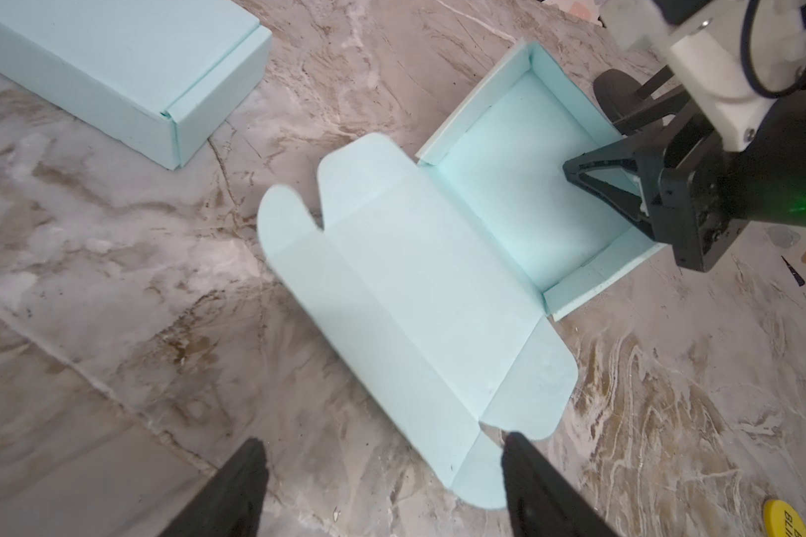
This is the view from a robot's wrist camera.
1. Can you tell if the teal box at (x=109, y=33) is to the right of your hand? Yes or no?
no
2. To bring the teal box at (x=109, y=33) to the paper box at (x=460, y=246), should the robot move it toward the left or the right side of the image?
right
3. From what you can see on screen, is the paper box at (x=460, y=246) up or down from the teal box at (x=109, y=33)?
down
